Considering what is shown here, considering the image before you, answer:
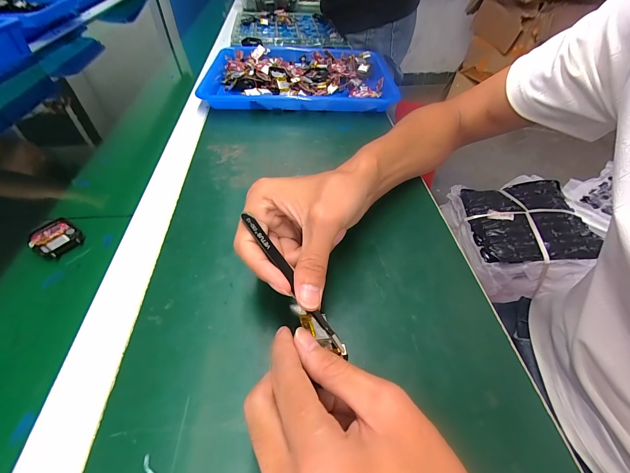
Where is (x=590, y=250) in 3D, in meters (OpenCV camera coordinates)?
(0.600, 0.030, 0.609)

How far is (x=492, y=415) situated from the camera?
0.620 ft

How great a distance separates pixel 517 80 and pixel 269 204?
28.2 cm

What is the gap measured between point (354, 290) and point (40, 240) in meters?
0.31

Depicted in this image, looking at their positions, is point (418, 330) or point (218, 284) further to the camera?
point (218, 284)

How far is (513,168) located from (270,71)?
1.61 meters

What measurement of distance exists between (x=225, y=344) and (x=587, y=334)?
0.36 metres

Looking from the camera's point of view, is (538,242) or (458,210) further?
(458,210)

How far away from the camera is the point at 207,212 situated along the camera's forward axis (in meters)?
0.31

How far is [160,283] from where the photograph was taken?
0.25 metres

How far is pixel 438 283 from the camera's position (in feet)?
0.84

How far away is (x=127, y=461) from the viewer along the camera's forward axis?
169 mm

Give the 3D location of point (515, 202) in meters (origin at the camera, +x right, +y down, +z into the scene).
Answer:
(0.533, -0.091, 0.744)

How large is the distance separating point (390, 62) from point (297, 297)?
75.8 centimetres

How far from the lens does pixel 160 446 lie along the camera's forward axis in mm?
174

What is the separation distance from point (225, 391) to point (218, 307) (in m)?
0.07

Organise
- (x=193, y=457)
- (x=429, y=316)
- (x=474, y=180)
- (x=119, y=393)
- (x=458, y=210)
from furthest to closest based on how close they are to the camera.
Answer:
1. (x=474, y=180)
2. (x=458, y=210)
3. (x=429, y=316)
4. (x=119, y=393)
5. (x=193, y=457)

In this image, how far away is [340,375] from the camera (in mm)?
156

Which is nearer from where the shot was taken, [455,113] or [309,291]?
[309,291]

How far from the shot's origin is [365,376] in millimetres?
154

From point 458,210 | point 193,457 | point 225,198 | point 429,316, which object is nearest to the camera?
point 193,457

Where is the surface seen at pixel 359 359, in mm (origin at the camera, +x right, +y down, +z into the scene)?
(34, 93, 211)

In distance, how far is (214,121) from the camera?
17.25 inches
